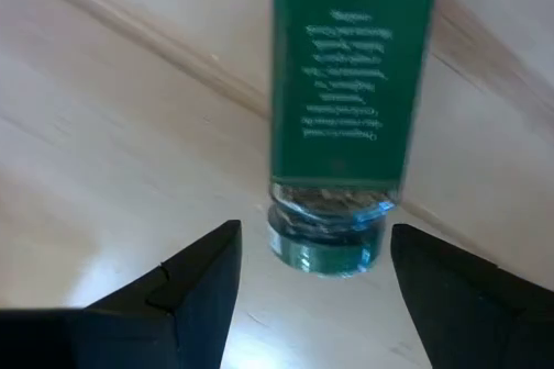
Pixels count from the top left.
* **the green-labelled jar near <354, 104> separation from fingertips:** 4.1 cm
